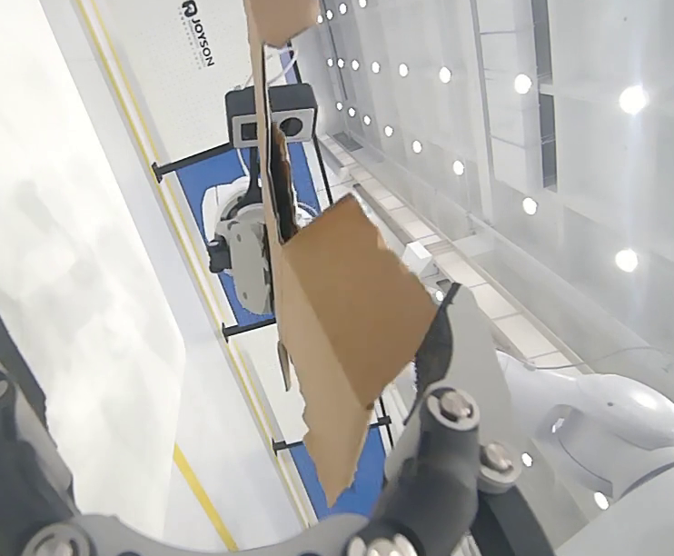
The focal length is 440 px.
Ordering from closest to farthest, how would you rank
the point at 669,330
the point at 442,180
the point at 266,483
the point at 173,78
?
the point at 173,78, the point at 266,483, the point at 669,330, the point at 442,180

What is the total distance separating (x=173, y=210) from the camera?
10.175 ft

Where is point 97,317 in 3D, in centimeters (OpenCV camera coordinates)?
(-24.7, 4.3, 41.4)

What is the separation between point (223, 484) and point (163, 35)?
2779mm

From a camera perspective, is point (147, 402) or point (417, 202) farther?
point (417, 202)

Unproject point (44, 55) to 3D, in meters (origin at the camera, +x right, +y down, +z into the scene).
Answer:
(-0.331, -0.261, 0.430)

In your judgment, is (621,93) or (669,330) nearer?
(621,93)

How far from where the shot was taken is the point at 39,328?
0.306 meters

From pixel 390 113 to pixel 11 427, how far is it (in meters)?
8.321

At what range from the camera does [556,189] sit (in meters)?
5.642

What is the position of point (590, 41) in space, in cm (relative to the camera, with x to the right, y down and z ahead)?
(239.5, -224.8, 460.0)

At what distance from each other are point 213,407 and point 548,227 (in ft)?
15.788

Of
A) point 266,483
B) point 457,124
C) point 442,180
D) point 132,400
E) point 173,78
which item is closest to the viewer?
point 132,400

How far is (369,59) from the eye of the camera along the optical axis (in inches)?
300.10

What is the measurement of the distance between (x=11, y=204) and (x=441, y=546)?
1.246 feet

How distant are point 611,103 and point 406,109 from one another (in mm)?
3345

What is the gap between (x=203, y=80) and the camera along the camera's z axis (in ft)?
8.761

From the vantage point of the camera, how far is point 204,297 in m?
3.340

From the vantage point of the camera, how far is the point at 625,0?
416.1cm

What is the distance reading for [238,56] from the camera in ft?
8.680

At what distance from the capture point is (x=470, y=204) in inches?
275.12

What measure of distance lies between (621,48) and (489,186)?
2.382 m

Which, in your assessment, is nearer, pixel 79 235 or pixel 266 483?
pixel 79 235
